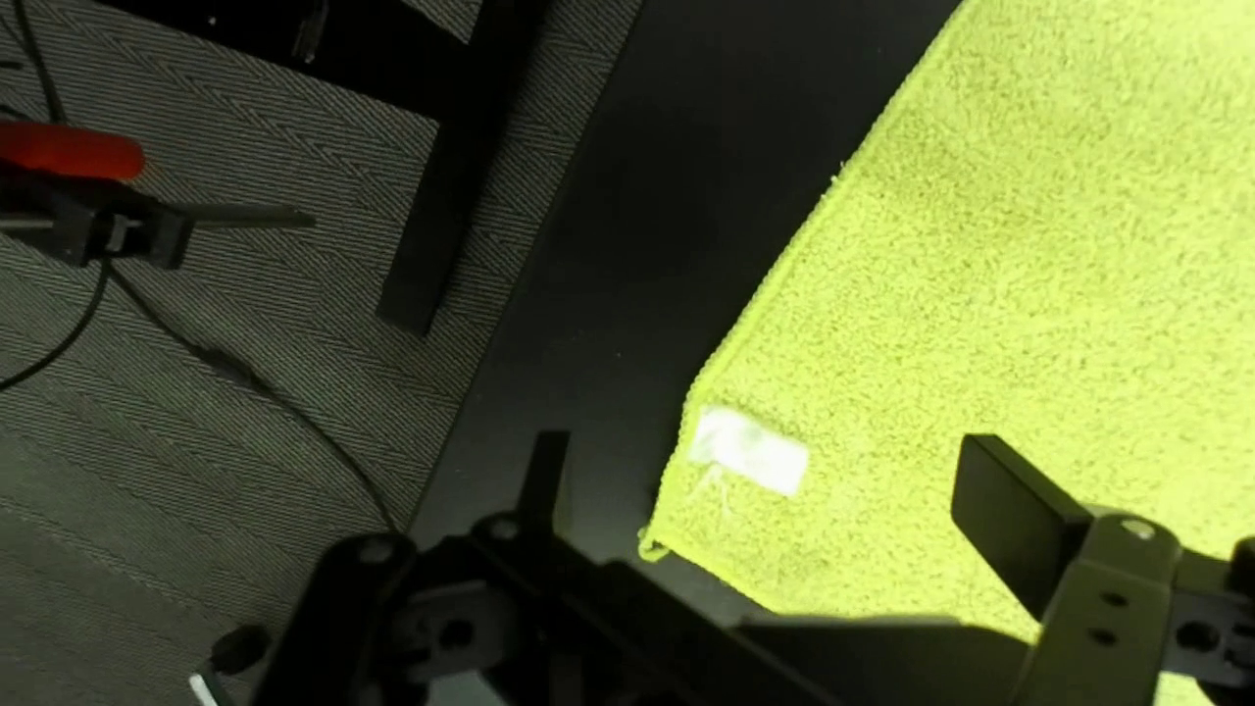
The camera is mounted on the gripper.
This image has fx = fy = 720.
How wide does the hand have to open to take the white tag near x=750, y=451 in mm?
19mm.

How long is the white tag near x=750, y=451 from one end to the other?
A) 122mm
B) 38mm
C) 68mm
B)

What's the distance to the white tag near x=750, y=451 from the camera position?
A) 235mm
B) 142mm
A)

